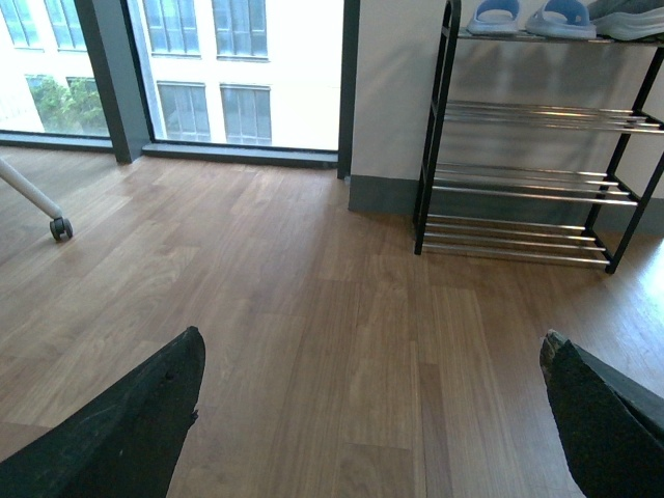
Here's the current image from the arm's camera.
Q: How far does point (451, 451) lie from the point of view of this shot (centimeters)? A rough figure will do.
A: 61 cm.
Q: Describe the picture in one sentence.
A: Two dark gripper fingers frame a bare wood-look floor, with a metal rack holding footwear on its top shelf against the wall, and large windows facing another building.
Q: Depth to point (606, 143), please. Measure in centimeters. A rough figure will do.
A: 106 cm.
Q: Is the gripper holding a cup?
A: No, there is nothing between the gripper's fingers.
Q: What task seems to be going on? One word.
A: Unclear
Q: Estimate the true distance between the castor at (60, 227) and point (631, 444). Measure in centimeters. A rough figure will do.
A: 130 cm.
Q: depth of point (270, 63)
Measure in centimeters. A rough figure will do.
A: 155 cm.
